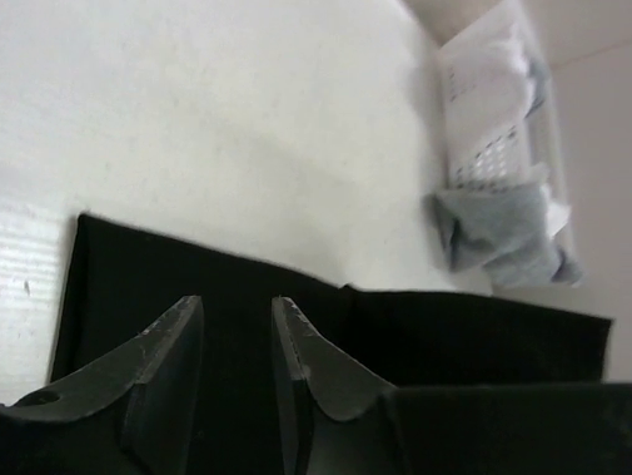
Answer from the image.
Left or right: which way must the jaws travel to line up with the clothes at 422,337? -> right
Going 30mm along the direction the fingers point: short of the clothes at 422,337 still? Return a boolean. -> true
